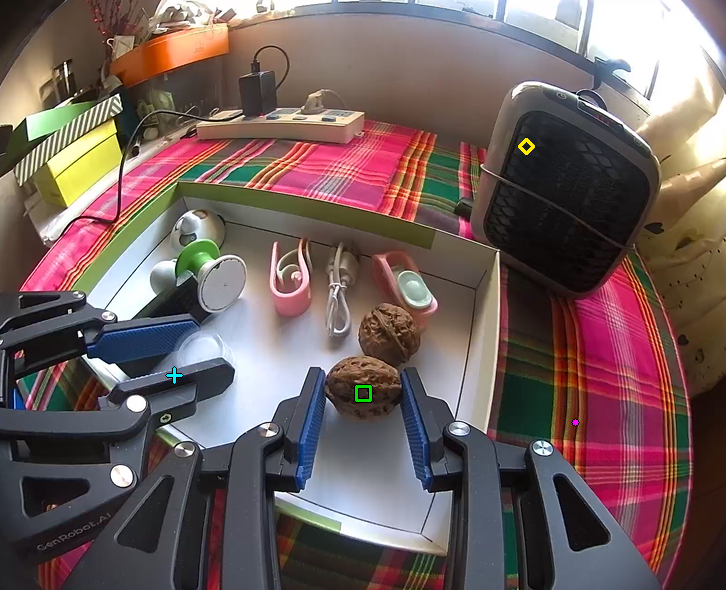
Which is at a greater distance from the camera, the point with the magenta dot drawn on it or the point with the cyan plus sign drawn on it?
the point with the magenta dot drawn on it
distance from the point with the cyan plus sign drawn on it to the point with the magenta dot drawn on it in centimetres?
around 20.0 centimetres
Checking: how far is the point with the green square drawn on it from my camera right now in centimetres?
around 10.1 centimetres
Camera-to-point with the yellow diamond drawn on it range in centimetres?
around 12.5 centimetres
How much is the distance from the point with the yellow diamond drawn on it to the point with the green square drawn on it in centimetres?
around 15.5 centimetres
